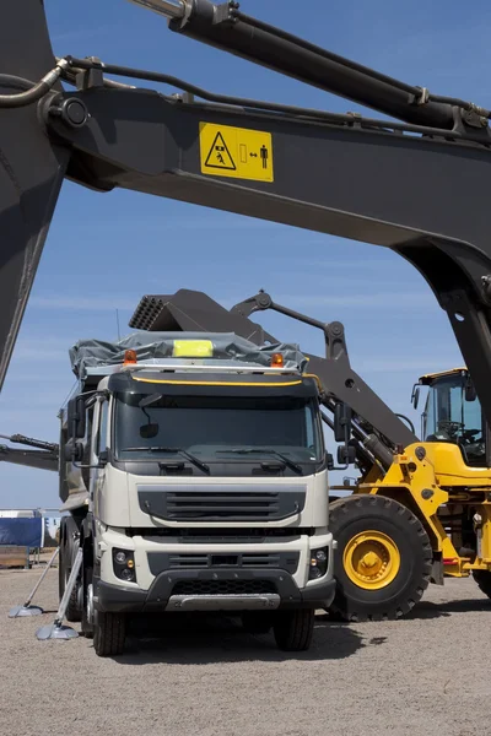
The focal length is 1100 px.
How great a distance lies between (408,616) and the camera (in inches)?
554

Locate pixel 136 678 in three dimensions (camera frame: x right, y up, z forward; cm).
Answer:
(-92, -263, 927)

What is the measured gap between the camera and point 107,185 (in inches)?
330

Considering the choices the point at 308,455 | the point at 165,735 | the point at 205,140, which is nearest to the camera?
the point at 165,735

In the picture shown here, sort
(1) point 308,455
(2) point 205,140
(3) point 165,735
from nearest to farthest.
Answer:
(3) point 165,735 → (2) point 205,140 → (1) point 308,455

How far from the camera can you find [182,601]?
32.4 feet

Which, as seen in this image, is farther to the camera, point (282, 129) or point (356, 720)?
point (282, 129)

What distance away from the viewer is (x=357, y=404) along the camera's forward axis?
15.4 m

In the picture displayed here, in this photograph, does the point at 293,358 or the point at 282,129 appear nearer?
the point at 282,129

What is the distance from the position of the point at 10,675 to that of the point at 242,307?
8.26 m

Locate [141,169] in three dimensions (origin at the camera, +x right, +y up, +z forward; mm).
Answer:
(-780, 1492, 8250)

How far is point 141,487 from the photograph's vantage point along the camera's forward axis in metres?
9.93

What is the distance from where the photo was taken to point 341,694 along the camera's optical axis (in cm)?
842

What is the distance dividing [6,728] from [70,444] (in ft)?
12.6

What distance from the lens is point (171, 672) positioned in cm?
960

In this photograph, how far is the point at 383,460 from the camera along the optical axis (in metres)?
15.1

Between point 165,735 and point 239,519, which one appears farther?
point 239,519

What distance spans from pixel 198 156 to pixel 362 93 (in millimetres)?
1656

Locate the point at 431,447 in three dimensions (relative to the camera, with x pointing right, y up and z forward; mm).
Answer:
(2519, -1072, 14852)

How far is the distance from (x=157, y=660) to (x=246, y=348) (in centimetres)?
355

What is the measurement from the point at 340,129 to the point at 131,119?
1997 millimetres

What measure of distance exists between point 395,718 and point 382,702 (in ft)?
1.98

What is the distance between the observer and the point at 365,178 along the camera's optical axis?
936cm
